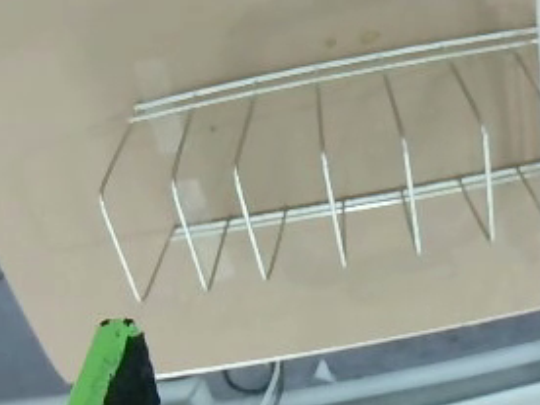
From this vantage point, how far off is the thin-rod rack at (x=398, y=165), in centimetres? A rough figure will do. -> 43 cm
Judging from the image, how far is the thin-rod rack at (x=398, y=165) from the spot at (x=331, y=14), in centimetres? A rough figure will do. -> 10 cm
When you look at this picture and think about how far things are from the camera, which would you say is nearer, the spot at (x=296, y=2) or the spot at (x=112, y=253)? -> the spot at (x=296, y=2)
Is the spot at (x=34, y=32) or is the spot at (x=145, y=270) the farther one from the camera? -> the spot at (x=145, y=270)
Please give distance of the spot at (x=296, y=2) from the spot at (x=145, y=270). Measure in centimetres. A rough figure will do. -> 21 cm
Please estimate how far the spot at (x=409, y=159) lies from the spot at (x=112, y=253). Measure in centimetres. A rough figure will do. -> 21 cm
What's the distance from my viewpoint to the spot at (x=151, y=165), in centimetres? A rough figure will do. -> 45 cm
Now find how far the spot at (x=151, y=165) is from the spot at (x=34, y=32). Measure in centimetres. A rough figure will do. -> 11 cm
